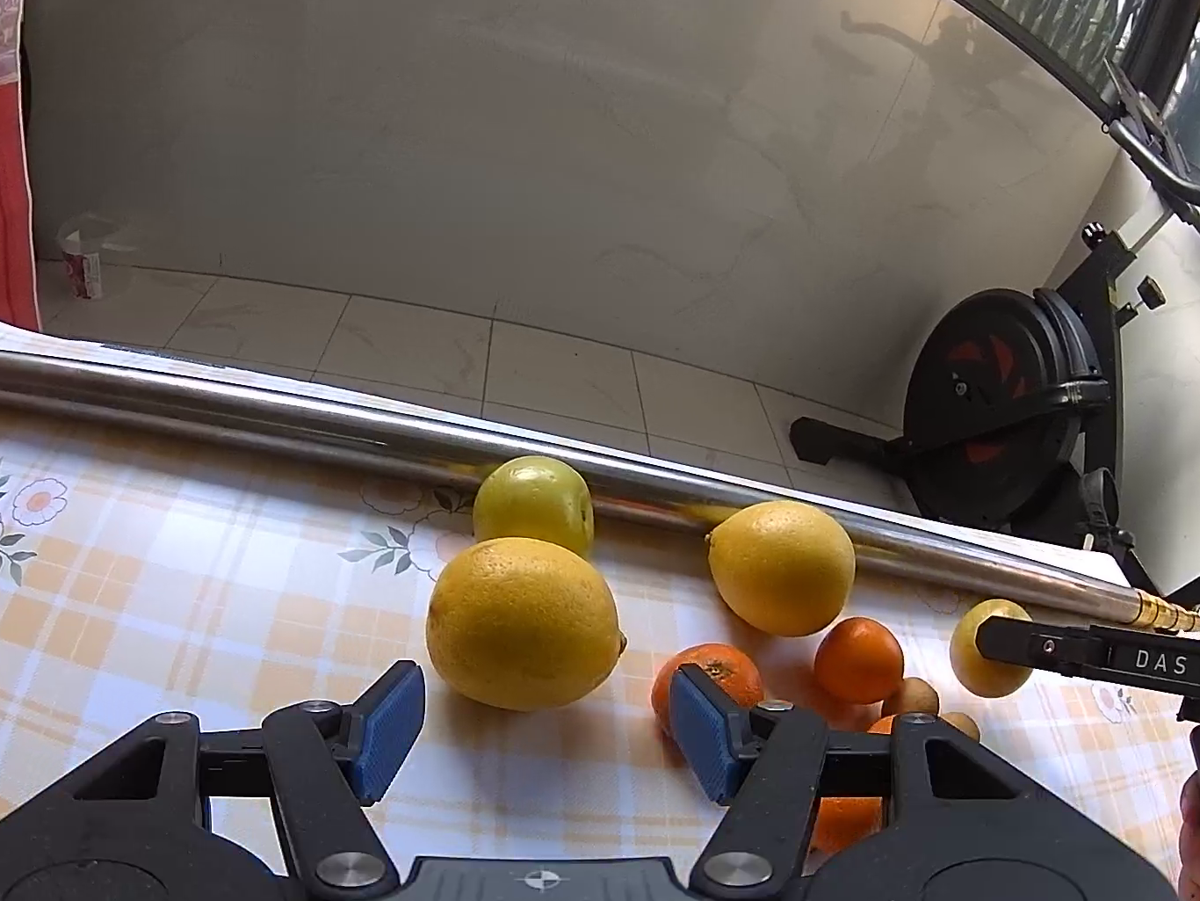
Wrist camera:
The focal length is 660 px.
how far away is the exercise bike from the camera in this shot 928 mm
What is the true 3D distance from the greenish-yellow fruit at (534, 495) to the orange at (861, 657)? 147 mm
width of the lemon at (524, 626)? 59 mm
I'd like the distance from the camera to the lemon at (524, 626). 186 mm
